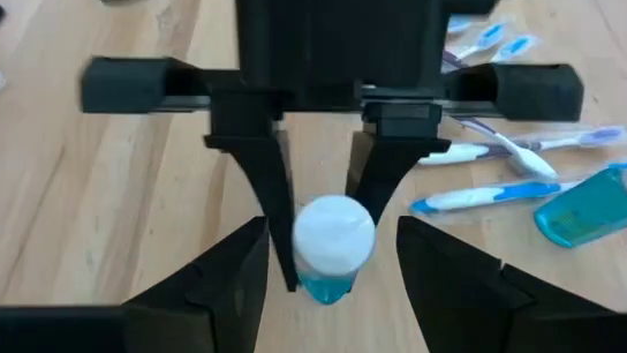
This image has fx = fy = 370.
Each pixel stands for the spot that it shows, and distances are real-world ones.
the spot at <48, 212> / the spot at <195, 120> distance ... 11.6 cm
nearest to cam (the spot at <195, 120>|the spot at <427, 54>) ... The spot at <427, 54>
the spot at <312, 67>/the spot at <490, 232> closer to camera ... The spot at <312, 67>
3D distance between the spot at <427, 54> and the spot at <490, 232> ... 21.8 cm
